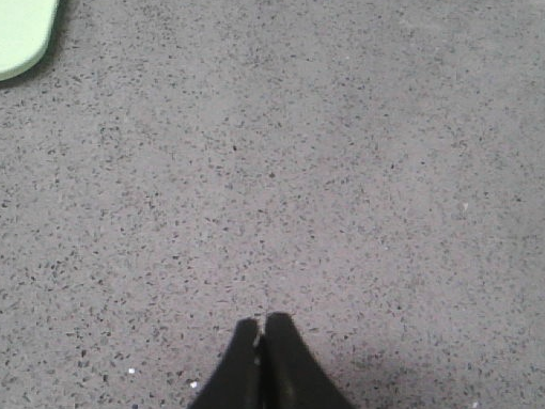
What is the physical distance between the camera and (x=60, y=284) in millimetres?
240

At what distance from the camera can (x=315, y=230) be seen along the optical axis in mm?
278

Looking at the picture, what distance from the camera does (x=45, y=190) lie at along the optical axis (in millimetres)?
262

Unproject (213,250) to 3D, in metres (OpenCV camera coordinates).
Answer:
(-0.030, 0.023, 0.262)

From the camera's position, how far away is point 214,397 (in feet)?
0.264

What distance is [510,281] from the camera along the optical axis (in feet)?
0.929

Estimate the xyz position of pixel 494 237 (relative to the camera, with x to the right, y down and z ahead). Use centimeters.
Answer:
(12.2, 1.8, 29.5)

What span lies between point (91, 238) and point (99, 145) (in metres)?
0.055

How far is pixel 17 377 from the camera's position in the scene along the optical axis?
0.218 m

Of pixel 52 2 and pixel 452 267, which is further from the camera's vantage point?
pixel 52 2

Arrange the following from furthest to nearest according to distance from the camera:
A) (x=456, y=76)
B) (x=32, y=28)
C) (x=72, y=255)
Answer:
(x=456, y=76) → (x=32, y=28) → (x=72, y=255)

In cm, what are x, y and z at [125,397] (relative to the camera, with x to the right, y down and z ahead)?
(-6.2, 8.2, 22.1)

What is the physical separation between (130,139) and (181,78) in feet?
0.175

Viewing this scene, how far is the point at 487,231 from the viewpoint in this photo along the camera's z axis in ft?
0.974

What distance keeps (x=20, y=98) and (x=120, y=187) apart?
0.078 metres

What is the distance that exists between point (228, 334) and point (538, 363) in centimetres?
15.3

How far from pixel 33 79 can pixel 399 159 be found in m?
0.213

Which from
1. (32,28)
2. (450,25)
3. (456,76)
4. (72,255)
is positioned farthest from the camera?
(450,25)

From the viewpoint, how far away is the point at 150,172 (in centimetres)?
27.8

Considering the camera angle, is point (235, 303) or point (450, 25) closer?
point (235, 303)

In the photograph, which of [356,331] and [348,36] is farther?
[348,36]

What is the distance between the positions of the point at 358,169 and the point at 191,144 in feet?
0.313

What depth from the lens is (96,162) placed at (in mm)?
276
